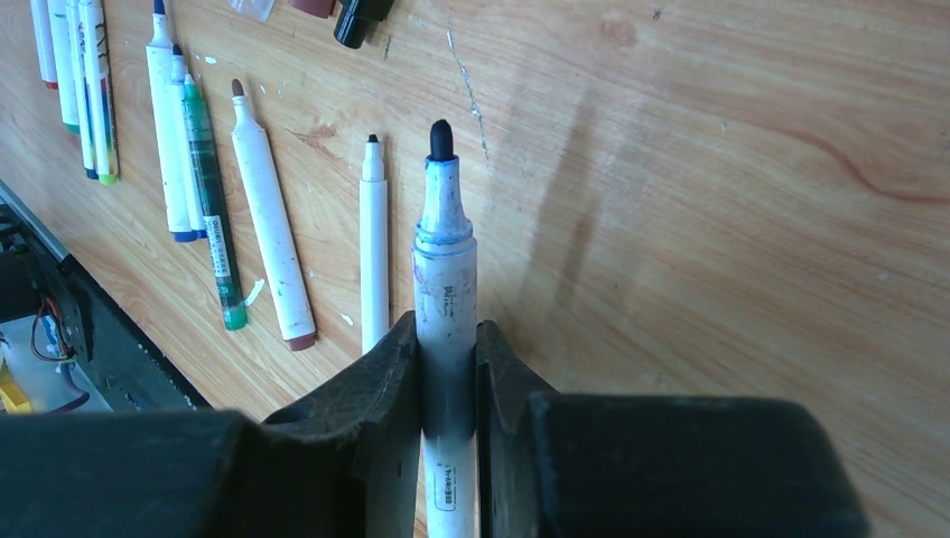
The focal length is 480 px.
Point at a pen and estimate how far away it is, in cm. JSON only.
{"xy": [196, 109], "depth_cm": 21.0}
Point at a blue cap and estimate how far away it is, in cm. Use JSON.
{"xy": [183, 235], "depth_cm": 24.2}
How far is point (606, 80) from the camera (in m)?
0.111
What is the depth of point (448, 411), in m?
0.120
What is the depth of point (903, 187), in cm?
8.6
